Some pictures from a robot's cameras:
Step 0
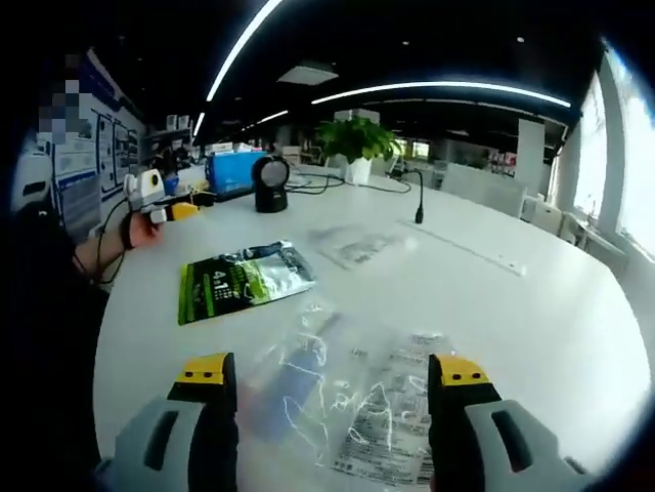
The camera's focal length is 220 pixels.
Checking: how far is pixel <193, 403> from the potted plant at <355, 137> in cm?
Best guess: 90.1 cm.

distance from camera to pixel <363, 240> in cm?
Maybe 35.4 cm.

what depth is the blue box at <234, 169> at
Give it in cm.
Looks like 68.3 cm.

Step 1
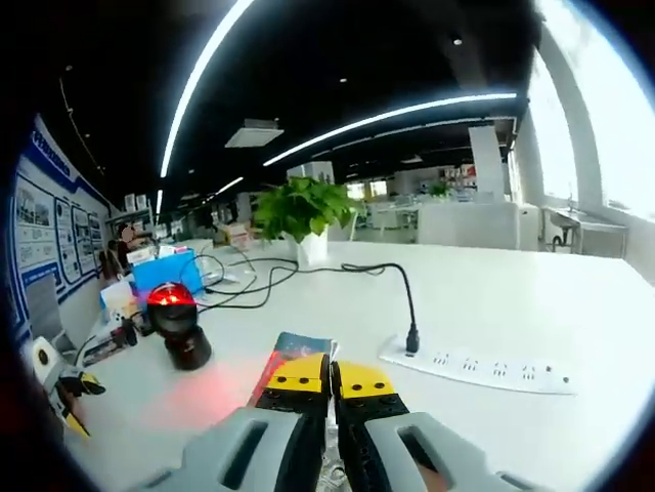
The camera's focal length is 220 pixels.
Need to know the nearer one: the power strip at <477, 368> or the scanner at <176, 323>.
That's the power strip.

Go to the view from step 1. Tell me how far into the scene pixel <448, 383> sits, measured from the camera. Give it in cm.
The camera is 19.2 cm from pixel <448, 383>.

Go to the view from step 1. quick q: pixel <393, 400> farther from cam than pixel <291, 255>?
No

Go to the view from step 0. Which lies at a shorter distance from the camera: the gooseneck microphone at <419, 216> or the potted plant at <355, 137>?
Going with the gooseneck microphone.

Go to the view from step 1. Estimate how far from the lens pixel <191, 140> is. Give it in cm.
Its depth is about 304.6 cm.

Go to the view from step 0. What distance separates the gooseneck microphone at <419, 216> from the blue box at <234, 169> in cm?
Just about 64.5 cm.

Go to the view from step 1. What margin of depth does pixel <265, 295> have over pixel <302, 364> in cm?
Pixel <265, 295> is 43.1 cm farther back.

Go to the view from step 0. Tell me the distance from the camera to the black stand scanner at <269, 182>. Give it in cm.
Around 46.0 cm.

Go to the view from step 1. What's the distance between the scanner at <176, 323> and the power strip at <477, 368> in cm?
Best guess: 41.3 cm.

